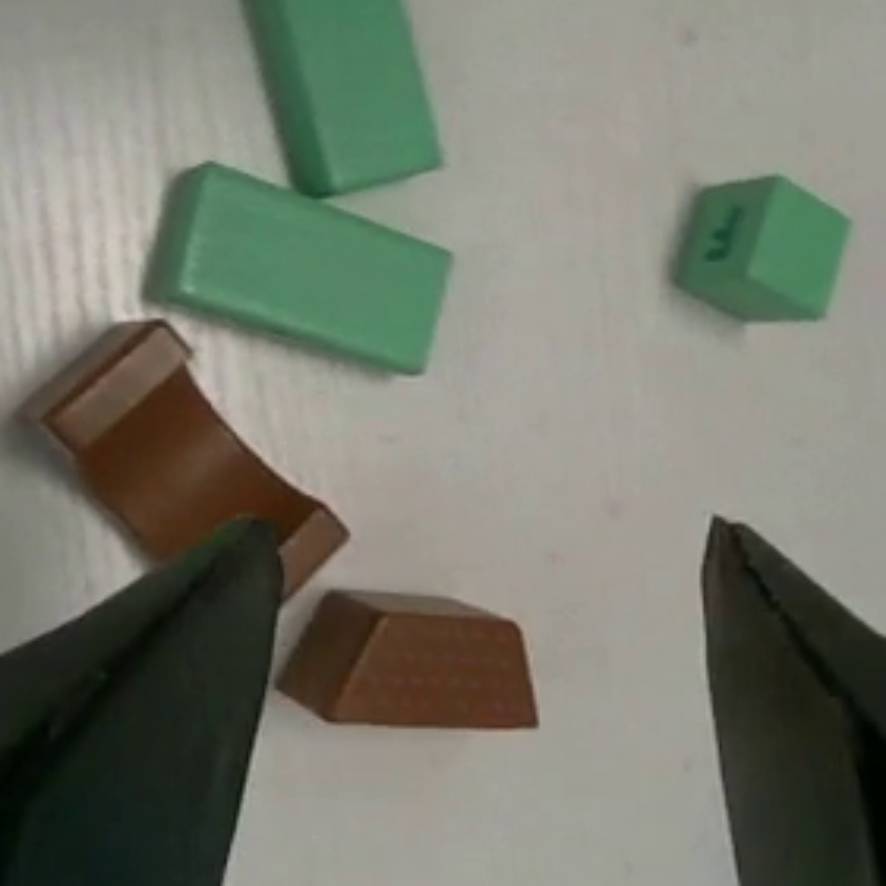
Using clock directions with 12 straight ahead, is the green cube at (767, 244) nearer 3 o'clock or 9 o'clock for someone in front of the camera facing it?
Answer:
9 o'clock
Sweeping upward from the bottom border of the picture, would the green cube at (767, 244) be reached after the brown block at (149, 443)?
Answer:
yes
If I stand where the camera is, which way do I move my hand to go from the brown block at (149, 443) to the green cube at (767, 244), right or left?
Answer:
right
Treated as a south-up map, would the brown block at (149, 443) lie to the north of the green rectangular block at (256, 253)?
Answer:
yes
